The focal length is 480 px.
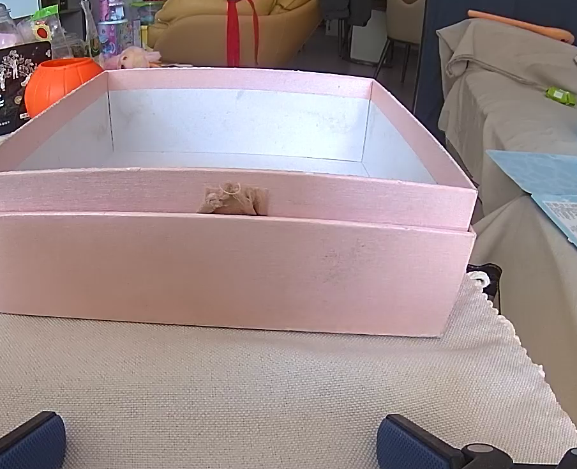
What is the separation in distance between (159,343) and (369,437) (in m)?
0.09

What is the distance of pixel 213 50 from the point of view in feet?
6.15

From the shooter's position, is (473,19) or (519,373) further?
(473,19)

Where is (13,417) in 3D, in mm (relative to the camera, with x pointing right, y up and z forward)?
(-95, -62, 136)

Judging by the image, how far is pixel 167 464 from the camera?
13.0 centimetres

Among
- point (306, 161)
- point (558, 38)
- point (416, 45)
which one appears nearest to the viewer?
point (306, 161)

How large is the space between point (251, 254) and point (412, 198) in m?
0.06

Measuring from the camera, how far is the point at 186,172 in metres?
0.16

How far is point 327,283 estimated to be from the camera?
18.0cm

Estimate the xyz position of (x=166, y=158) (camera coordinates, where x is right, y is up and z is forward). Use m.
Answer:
(-0.089, 0.058, 0.344)

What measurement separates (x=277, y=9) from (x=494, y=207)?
1427 mm

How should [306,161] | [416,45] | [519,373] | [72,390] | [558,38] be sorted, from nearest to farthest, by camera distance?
[72,390] → [519,373] → [306,161] → [558,38] → [416,45]

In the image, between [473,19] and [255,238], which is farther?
[473,19]

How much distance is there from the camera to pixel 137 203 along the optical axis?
16.4 cm

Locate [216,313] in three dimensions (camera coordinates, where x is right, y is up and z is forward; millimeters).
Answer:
(-28, -31, 185)

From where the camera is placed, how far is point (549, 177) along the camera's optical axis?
0.71m

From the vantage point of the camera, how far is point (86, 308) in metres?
0.18

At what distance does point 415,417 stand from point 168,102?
0.28 metres

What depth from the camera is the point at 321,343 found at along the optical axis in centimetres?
18.5

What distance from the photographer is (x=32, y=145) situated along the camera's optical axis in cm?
20.4

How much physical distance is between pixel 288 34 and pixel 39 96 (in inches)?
56.64

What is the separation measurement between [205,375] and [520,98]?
1.37 metres

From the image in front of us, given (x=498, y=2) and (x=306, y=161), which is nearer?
(x=306, y=161)
